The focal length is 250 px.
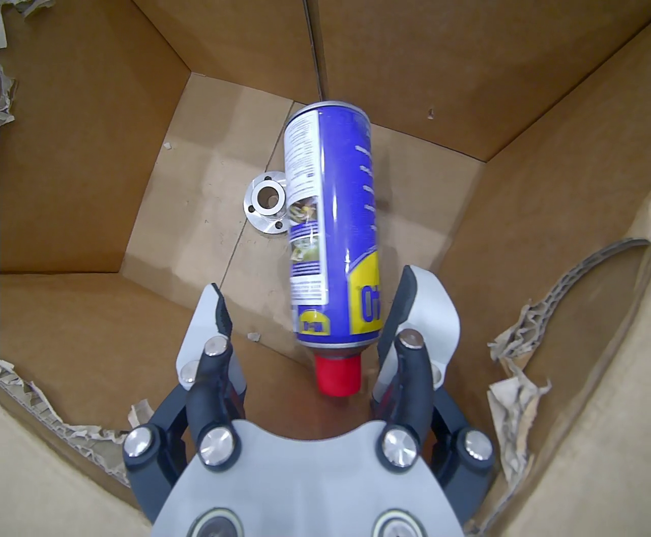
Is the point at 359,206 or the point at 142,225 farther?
the point at 142,225

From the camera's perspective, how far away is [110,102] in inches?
7.04

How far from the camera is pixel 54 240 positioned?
18.0 centimetres

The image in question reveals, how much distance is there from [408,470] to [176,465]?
62 millimetres

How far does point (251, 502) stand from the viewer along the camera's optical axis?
4.8 centimetres

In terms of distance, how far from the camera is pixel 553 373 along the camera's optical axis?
0.238ft

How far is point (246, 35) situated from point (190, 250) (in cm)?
18.0

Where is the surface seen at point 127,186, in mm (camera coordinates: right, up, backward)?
(-183, 72, -221)

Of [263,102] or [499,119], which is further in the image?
[263,102]

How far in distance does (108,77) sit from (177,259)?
15.5 cm

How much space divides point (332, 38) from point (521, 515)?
0.22 meters

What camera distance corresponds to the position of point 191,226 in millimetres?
237

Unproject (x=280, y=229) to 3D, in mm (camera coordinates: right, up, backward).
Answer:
(-38, 29, -221)

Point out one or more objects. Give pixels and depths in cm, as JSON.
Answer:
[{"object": "spray can", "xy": [329, 229], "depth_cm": 13.5}, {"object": "box", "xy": [102, 152], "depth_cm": 19.0}]

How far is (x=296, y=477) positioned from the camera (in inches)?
2.06

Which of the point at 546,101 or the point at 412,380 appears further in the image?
the point at 546,101

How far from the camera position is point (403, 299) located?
9.7 cm

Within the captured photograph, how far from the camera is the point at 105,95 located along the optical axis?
17.2 centimetres
